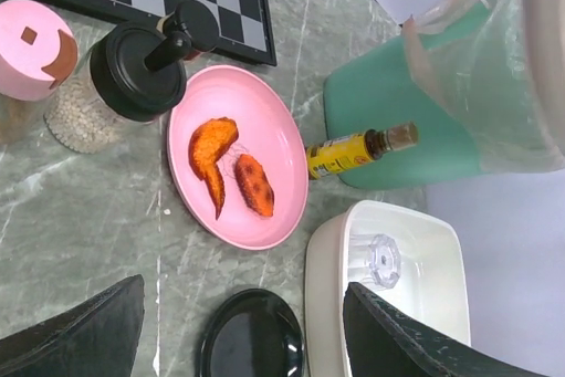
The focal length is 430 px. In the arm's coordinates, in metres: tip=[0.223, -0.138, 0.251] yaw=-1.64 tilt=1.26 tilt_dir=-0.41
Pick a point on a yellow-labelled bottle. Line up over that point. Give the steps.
Yellow-labelled bottle: at (351, 152)
Where the gripper would land: (14, 309)
Offset right in the picture ≈ 0.310 m
Offset up in the picture ≈ 0.197 m
Picture right, in the arm's axes = (cos(yaw), sin(yaw)) = (cos(-1.64), sin(-1.64)) = (-0.069, -0.998)
Picture up, in the arm's axes = (-sin(yaw), cos(yaw)) = (0.998, -0.069)
Move = offset right * picture right + offset up * picture up = 0.310 * (-0.069, -0.998) + 0.197 * (0.998, -0.069) = (0.175, -0.323) m
Goal = tip + move = (0.223, -0.138) + (0.175, -0.323) = (0.398, -0.461) m
Distance to move = sqrt(0.175^2 + (-0.323)^2) = 0.367 m
Lined up before moving (within 0.02 m)? 0.367 >= 0.02, so no
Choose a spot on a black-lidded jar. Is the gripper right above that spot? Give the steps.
Black-lidded jar: at (135, 73)
Where the gripper would land: (14, 309)
Offset right in the picture ≈ 0.018 m
Offset up in the picture ≈ 0.150 m
Picture right, in the arm's axes = (cos(yaw), sin(yaw)) = (cos(-1.64), sin(-1.64)) = (-0.069, -0.998)
Picture up, in the arm's axes = (-sin(yaw), cos(yaw)) = (0.998, -0.069)
Move = offset right * picture right + offset up * picture up = 0.018 * (-0.069, -0.998) + 0.150 * (0.998, -0.069) = (0.148, -0.028) m
Goal = tip + move = (0.223, -0.138) + (0.148, -0.028) = (0.371, -0.166) m
Distance to move = sqrt(0.148^2 + (-0.028)^2) = 0.151 m
Lined up (within 0.02 m)? 0.151 >= 0.02, so no
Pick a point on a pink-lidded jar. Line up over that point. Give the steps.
Pink-lidded jar: at (19, 45)
Where the gripper would land: (14, 309)
Offset right in the picture ≈ -0.049 m
Offset up in the picture ≈ 0.135 m
Picture right, in the arm's axes = (cos(yaw), sin(yaw)) = (cos(-1.64), sin(-1.64)) = (-0.069, -0.998)
Picture up, in the arm's axes = (-sin(yaw), cos(yaw)) = (0.998, -0.069)
Move = offset right * picture right + offset up * picture up = -0.049 * (-0.069, -0.998) + 0.135 * (0.998, -0.069) = (0.138, 0.040) m
Goal = tip + move = (0.223, -0.138) + (0.138, 0.040) = (0.361, -0.098) m
Distance to move = sqrt(0.138^2 + 0.040^2) = 0.144 m
Lined up before moving (within 0.02 m)? 0.144 >= 0.02, so no
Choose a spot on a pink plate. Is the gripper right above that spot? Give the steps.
Pink plate: at (284, 155)
Where the gripper would land: (14, 309)
Offset right in the picture ≈ 0.268 m
Offset up in the picture ≈ 0.199 m
Picture right, in the arm's axes = (cos(yaw), sin(yaw)) = (cos(-1.64), sin(-1.64)) = (-0.069, -0.998)
Picture up, in the arm's axes = (-sin(yaw), cos(yaw)) = (0.998, -0.069)
Move = offset right * picture right + offset up * picture up = 0.268 * (-0.069, -0.998) + 0.199 * (0.998, -0.069) = (0.180, -0.281) m
Goal = tip + move = (0.223, -0.138) + (0.180, -0.281) = (0.403, -0.419) m
Distance to move = sqrt(0.180^2 + (-0.281)^2) = 0.334 m
Lined up (within 0.02 m)? 0.334 >= 0.02, so no
